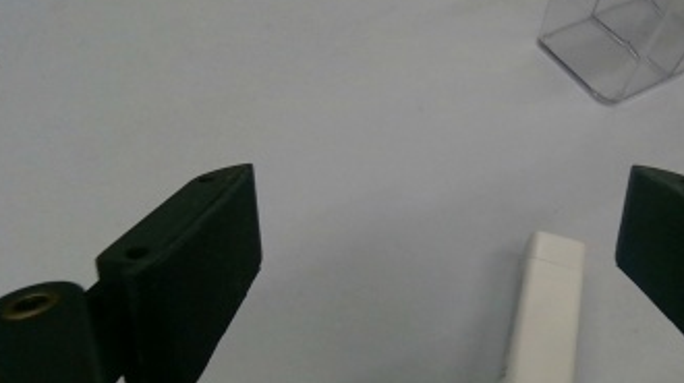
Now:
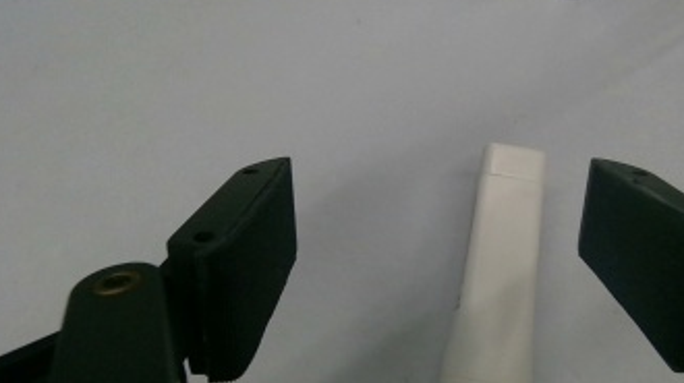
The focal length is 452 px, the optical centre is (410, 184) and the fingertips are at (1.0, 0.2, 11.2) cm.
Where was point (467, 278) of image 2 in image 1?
[513, 347]
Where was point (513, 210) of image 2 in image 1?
[556, 293]
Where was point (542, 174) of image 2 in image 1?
[582, 263]
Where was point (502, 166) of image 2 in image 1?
[547, 252]
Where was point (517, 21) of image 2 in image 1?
[559, 122]
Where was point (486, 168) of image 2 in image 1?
[531, 252]
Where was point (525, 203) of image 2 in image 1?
[567, 285]
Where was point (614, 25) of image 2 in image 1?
[646, 134]
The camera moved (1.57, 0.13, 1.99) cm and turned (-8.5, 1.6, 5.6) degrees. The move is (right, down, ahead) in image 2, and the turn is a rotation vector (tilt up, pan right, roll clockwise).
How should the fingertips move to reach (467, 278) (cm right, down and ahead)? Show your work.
Same point in image 1: (513, 347)
Lens distortion: small
Without the rotation = (513, 347) rotated by (8.5, -1.6, -5.6) degrees = (508, 264)
Disparity in x = 508 - 467 = 41 px
Pixels from centre = 508 - 410 = 98 px
Depth = (focal length * move right - pixels from centre * move ahead) / disparity = (452 * 1.57 - 98 * 1.99) / 41 = (709.64 - 195.02) / 41 = 514.62 / 41 = 12.6 cm
Right of the camera = (x - centre x) * depth / focal length = (467 - 410) * 12.6 / 452 = 1.6 cm
Down from the camera = (y - centre y) * depth / focal length = (278 - 184) * 12.6 / 452 = 2.6 cm
From the fingertips = (right, down, depth) - fingertips = (1.6, 2.6, 12.6) - (1.0, 0.2, 11.2) = (0.6, 2.4, 1.4) cm
Between the fingers? no
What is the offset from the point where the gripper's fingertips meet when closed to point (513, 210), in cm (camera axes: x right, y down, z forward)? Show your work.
Same point in image 1: (556, 293)
Lens distortion: small
Without the rotation = (556, 293) rotated by (8.5, -1.6, -5.6) degrees = (546, 210)
Disparity in x = 546 - 513 = 33 px
Pixels from centre = 546 - 410 = 136 px
Depth = (focal length * move right - pixels from centre * move ahead) / disparity = (452 * 1.57 - 136 * 1.99) / 33 = (709.64 - 270.64) / 33 = 439 / 33 = 13.3 cm
Right of the camera = (x - centre x) * depth / focal length = (513 - 410) * 13.3 / 452 = 3.0 cm
Down from the camera = (y - centre y) * depth / focal length = (210 - 184) * 13.3 / 452 = 0.8 cm
From the fingertips = (right, down, depth) - fingertips = (3.0, 0.8, 13.3) - (1.0, 0.2, 11.2) = (2.0, 0.6, 2.1) cm
Between the fingers? no
